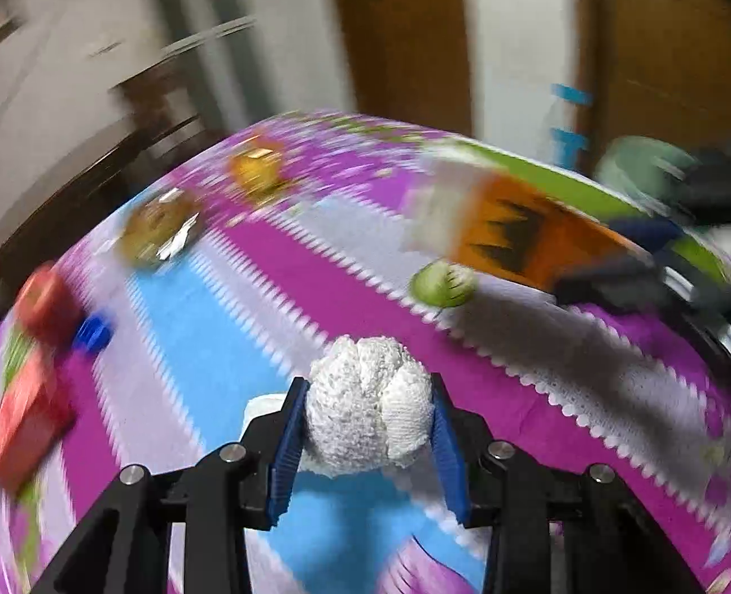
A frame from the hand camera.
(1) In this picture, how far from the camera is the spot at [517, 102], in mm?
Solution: 1209 mm
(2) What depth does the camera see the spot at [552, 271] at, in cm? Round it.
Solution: 12 cm
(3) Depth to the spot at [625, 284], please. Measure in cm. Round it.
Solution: 9 cm
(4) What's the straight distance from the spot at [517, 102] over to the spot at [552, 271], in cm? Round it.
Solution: 148 cm
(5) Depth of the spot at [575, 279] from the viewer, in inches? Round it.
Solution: 4 in
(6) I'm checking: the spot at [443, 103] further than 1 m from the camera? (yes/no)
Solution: Yes
